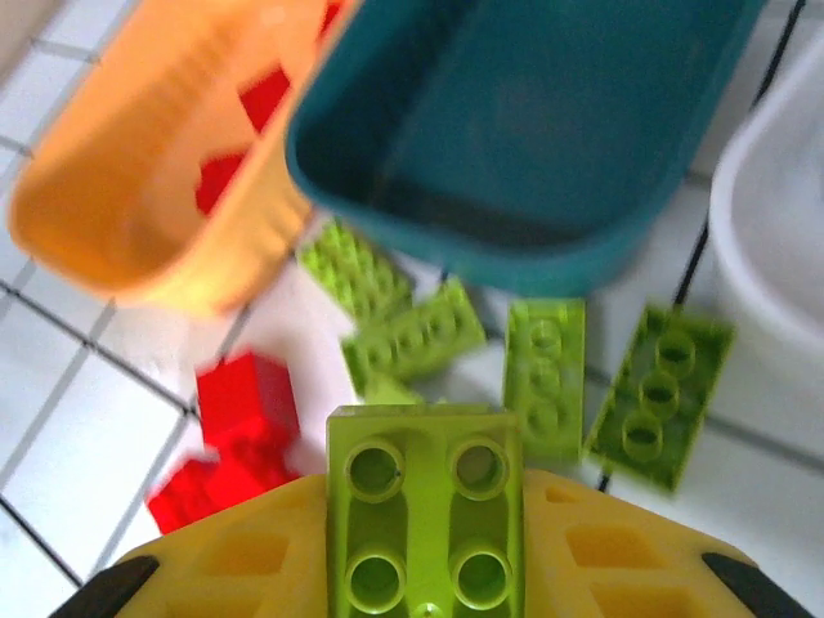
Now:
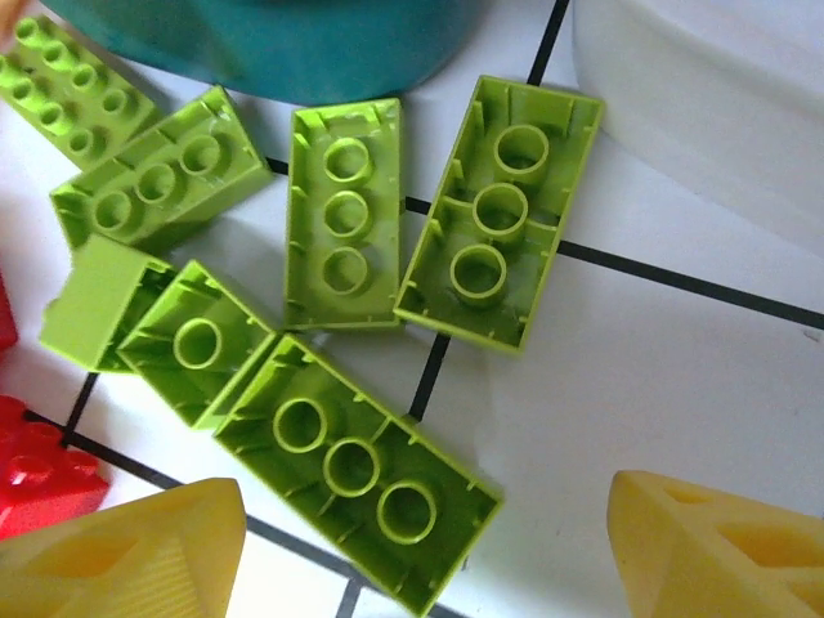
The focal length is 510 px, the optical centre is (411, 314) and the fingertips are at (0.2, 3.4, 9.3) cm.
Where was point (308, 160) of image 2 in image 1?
[517, 338]
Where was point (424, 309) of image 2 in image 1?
[603, 452]
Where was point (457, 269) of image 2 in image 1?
[628, 429]
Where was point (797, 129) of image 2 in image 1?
out of view
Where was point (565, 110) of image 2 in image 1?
[708, 329]
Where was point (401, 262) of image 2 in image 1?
[584, 415]
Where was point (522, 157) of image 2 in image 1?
[675, 354]
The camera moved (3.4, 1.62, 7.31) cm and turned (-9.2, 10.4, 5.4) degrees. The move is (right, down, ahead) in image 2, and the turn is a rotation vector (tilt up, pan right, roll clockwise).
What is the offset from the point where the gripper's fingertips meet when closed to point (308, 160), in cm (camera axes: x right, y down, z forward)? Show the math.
Same point in image 1: (517, 338)
Lens distortion: small
With the camera's turn undone = (517, 338) rotated by (9.2, -10.4, -5.4) degrees = (421, 250)
Disparity in x = 421 - 308 = 113 px
Pixels from centre = 421 - 411 = 10 px
Depth = (focal length * move right - pixels from centre * move ahead) / disparity = (510 * 3.4 - 10 * 7.31) / 113 = (1734 - 73.1) / 113 = 1660.9 / 113 = 14.7 cm
Right of the camera = (x - centre x) * depth / focal length = (308 - 411) * 14.7 / 510 = -3.0 cm
Down from the camera = (y - centre y) * depth / focal length = (160 - 314) * 14.7 / 510 = -4.4 cm
Offset = (right, down, depth) - fingertips = (-3.0, -4.4, 14.7) - (0.2, 3.4, 9.3) = (-3.2, -7.8, 5.4) cm
Would closing now pinch that exact spot? no
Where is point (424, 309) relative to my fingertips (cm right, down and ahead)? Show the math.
Same point in image 1: (603, 452)
Lens distortion: small
With the camera's turn undone = (603, 452) rotated by (9.2, -10.4, -5.4) degrees = (507, 349)
Disparity in x = 507 - 424 = 83 px
Pixels from centre = 507 - 411 = 96 px
Depth = (focal length * move right - pixels from centre * move ahead) / disparity = (510 * 3.4 - 96 * 7.31) / 83 = (1734 - 701.76) / 83 = 1032.24 / 83 = 12.4 cm
Right of the camera = (x - centre x) * depth / focal length = (424 - 411) * 12.4 / 510 = 0.3 cm
Down from the camera = (y - centre y) * depth / focal length = (309 - 314) * 12.4 / 510 = -0.1 cm
Offset = (right, down, depth) - fingertips = (0.3, -0.1, 12.4) - (0.2, 3.4, 9.3) = (0.1, -3.5, 3.1) cm
Would closing now pinch that exact spot? no
